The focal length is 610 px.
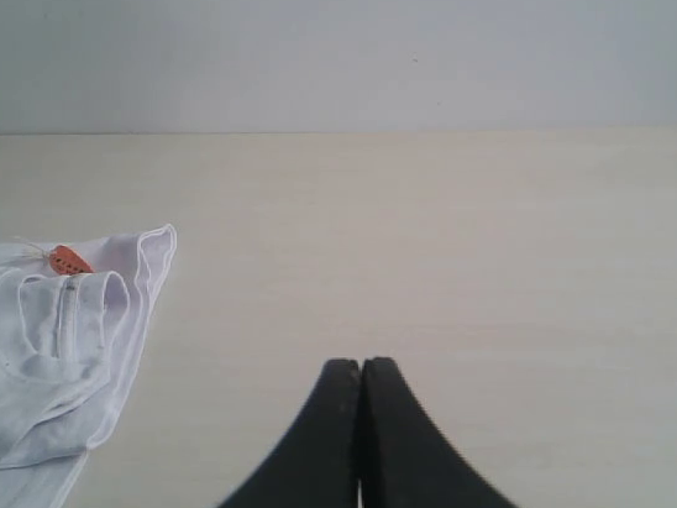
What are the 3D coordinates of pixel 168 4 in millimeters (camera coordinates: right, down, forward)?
(-165, -243, 594)

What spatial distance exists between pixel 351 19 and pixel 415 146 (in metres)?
0.145

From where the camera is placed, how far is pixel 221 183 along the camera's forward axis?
57.8cm

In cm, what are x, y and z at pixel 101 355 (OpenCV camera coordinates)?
(-14.0, 6.0, 37.0)

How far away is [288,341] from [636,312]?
0.240 meters

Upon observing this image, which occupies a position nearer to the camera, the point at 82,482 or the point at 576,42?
the point at 82,482

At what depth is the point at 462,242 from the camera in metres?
0.493

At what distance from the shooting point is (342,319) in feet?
1.365

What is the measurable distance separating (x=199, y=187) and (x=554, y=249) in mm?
320

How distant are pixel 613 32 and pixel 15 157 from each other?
617mm

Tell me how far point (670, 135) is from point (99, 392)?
2.042 feet

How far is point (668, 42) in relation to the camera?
2.027 ft

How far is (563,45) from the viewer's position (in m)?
0.618

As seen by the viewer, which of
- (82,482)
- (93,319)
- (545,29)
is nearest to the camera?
(82,482)

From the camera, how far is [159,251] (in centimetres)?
45.8

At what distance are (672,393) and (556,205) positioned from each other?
21.8 centimetres

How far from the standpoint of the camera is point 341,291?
441 millimetres

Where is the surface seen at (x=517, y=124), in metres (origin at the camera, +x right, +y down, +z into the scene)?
(0.200, -0.145, 0.674)

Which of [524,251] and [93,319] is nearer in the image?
[93,319]

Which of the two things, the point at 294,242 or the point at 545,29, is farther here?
the point at 545,29

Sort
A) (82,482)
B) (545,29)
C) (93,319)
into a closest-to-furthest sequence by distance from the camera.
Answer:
(82,482) < (93,319) < (545,29)

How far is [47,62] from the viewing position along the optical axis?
2.068 feet

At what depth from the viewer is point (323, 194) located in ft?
1.834
